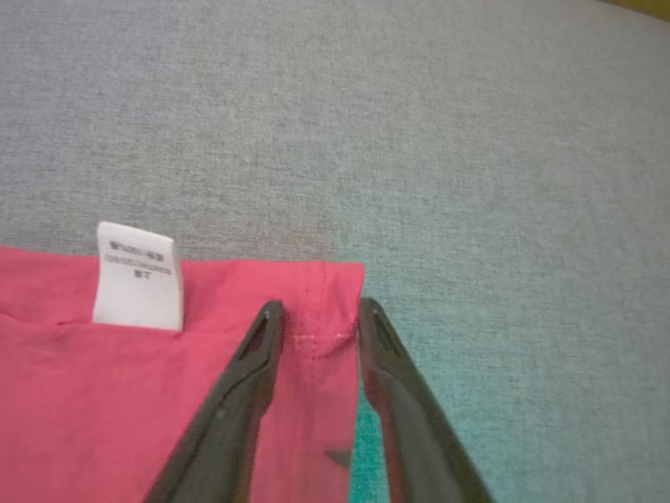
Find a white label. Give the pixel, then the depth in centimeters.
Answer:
(137, 275), 9.8 centimeters

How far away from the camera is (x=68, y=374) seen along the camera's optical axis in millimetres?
99

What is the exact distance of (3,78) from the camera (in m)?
0.14

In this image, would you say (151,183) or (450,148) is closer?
(151,183)

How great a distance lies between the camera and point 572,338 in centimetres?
14.9

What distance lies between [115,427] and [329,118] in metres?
0.15

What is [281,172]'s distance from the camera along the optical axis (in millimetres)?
150

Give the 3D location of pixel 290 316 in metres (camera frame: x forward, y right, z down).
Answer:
(0.112, -0.014, 0.021)

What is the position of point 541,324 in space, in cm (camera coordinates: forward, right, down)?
(14.8, 8.5, 3.0)

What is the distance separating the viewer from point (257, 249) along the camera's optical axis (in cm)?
13.7

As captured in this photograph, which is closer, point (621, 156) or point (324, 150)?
point (324, 150)

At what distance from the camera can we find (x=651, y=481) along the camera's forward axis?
0.14 metres

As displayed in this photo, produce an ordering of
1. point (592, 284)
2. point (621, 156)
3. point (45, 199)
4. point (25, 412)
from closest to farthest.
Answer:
point (25, 412)
point (45, 199)
point (592, 284)
point (621, 156)

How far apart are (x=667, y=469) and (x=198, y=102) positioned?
25.1 cm

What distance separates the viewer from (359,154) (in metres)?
0.16

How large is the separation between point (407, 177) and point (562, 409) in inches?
4.42

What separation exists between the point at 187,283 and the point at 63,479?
65 mm

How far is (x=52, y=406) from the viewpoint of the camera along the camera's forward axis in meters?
0.10
